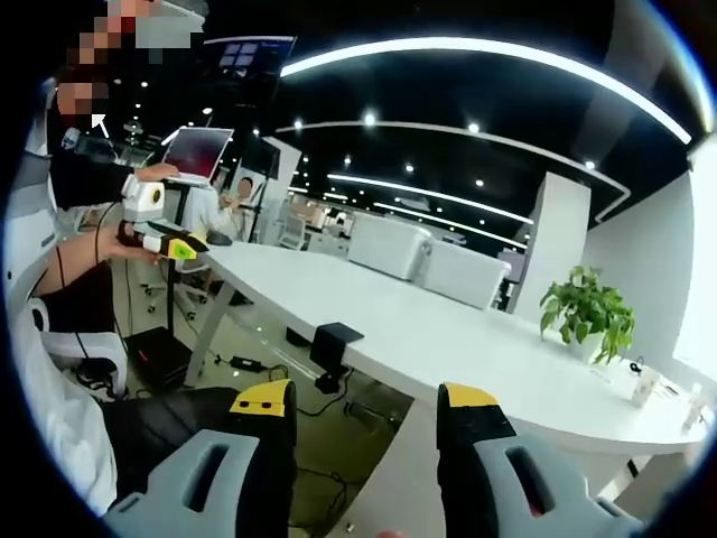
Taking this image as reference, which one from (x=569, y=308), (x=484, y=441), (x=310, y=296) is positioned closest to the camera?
(x=484, y=441)

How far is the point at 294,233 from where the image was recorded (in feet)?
11.59

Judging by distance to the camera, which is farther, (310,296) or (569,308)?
(569,308)

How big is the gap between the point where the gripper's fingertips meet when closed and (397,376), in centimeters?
14.8

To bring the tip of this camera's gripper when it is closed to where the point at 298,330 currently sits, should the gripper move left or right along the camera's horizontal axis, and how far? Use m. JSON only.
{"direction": "left", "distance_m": 0.116}

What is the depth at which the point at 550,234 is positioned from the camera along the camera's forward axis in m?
2.31

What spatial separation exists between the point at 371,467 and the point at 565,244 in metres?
3.08

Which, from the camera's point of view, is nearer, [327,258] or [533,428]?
[533,428]

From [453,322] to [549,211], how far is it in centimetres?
285.5

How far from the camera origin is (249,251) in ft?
2.23

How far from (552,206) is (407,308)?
298.2cm

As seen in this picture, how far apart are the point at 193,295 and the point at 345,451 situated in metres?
1.69

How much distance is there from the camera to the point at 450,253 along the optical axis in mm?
1069

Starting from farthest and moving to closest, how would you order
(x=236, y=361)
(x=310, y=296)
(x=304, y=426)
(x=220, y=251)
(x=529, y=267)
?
(x=529, y=267) → (x=236, y=361) → (x=304, y=426) → (x=220, y=251) → (x=310, y=296)

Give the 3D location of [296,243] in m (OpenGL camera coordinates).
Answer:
(-1.108, 0.400, -3.442)

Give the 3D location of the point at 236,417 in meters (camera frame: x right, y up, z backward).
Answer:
(-0.049, -0.055, -0.065)

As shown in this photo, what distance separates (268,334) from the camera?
5.344 ft

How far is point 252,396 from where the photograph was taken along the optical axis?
8.2 cm

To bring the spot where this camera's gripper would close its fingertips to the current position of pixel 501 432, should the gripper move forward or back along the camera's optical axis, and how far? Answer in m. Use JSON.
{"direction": "back", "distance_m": 0.070}

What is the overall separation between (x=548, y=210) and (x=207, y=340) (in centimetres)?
353.7

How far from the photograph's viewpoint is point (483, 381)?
0.28m

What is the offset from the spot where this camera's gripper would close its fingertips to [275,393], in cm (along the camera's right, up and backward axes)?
(-5.2, 0.2, 4.1)

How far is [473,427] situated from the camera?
0.06 metres

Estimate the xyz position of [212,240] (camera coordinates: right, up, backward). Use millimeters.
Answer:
(-489, 93, -612)

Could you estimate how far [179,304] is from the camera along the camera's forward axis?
4.421ft

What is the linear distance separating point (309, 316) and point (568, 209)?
3.36m

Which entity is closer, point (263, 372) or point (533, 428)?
point (533, 428)
